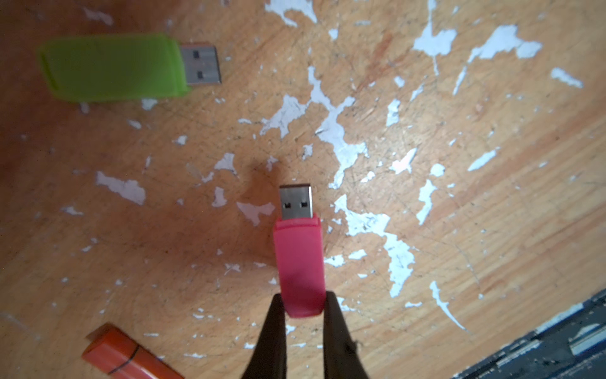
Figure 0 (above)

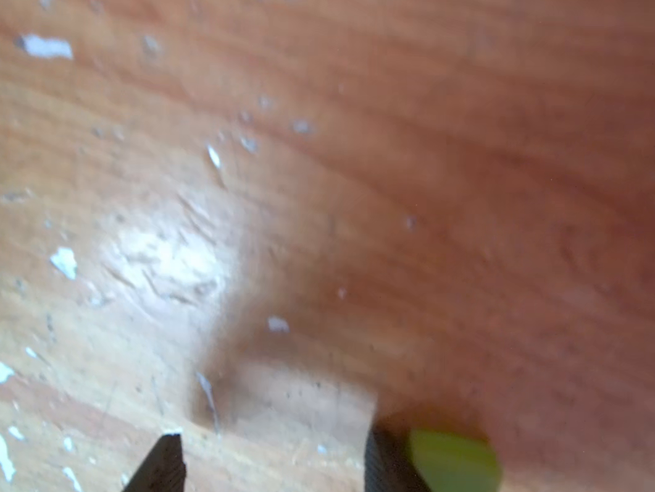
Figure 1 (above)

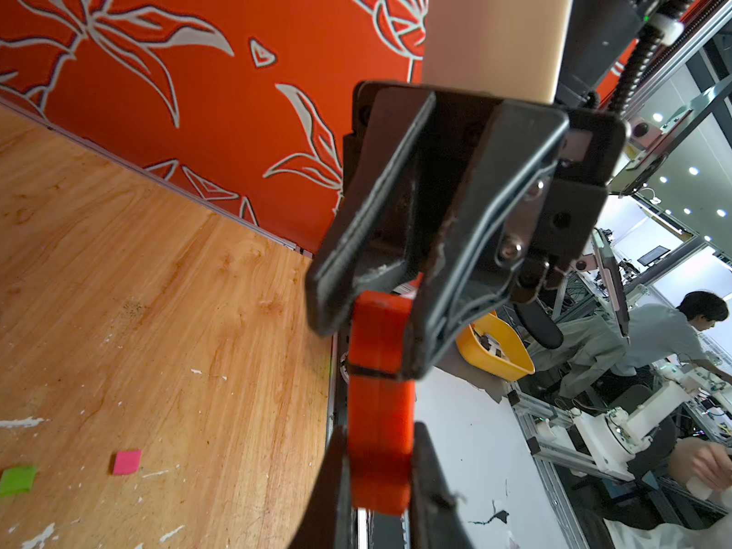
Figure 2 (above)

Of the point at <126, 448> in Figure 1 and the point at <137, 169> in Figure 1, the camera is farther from the point at <126, 448> in Figure 1.
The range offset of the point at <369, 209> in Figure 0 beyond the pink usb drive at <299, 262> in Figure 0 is 1 inch.
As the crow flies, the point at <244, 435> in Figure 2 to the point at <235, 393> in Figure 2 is 2 inches.
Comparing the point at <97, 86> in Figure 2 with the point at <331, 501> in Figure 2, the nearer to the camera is the point at <331, 501> in Figure 2.
